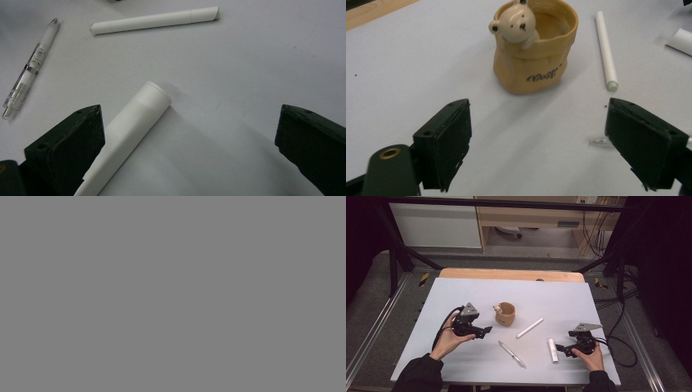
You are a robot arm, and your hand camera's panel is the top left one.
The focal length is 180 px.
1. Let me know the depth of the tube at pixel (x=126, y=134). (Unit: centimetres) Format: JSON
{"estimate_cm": 11.4}
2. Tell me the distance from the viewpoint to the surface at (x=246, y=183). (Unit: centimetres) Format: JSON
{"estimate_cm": 10.1}
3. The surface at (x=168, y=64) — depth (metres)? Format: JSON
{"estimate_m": 0.162}
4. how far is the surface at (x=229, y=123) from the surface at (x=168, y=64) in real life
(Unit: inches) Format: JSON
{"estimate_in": 3.0}
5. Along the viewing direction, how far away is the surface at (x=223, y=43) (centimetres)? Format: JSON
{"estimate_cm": 16.1}
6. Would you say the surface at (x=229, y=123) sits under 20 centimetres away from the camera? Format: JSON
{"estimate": true}
